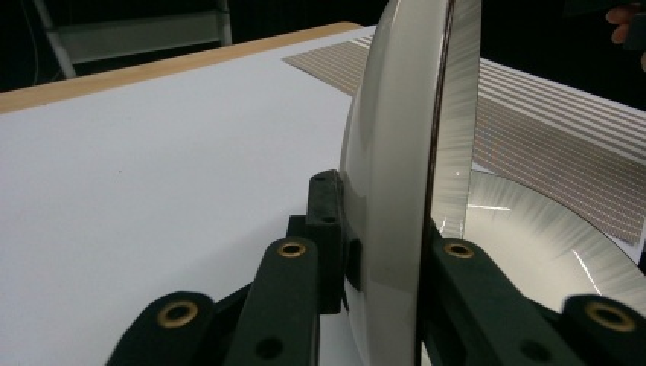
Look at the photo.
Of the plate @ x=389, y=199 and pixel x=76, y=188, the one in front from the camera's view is the plate @ x=389, y=199.
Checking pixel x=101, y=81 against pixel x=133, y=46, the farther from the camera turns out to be pixel x=133, y=46.
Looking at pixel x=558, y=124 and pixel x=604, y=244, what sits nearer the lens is pixel x=604, y=244.
